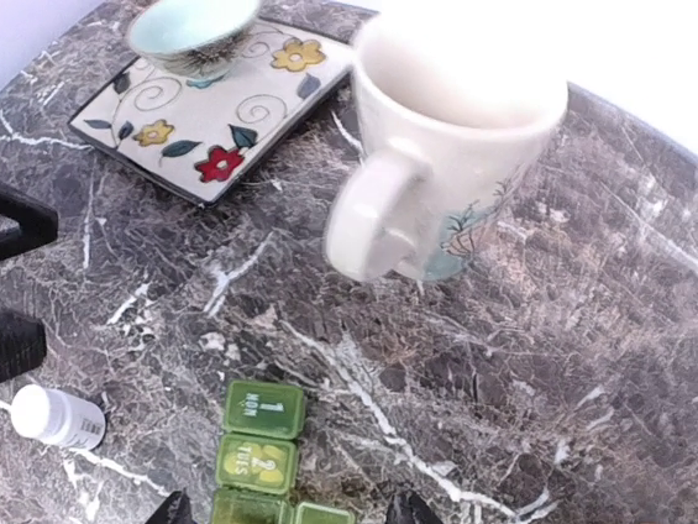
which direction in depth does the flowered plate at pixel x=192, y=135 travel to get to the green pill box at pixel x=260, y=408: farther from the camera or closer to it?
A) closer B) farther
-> A
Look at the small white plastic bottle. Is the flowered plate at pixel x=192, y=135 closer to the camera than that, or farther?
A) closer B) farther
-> B
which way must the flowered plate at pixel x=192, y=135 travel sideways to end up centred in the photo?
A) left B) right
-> B
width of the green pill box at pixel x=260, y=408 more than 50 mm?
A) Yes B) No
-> B
